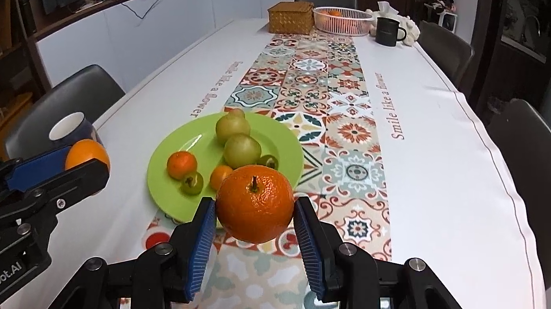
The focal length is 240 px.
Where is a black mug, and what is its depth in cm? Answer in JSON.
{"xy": [388, 28], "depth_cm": 70.9}
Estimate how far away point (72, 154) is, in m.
0.119
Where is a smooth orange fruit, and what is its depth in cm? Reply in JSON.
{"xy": [254, 198], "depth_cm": 11.2}
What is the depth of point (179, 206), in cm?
27.7
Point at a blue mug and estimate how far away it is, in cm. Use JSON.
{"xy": [68, 136], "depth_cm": 30.1}
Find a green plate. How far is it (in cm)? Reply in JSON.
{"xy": [195, 138], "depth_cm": 38.5}
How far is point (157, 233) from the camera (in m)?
0.266
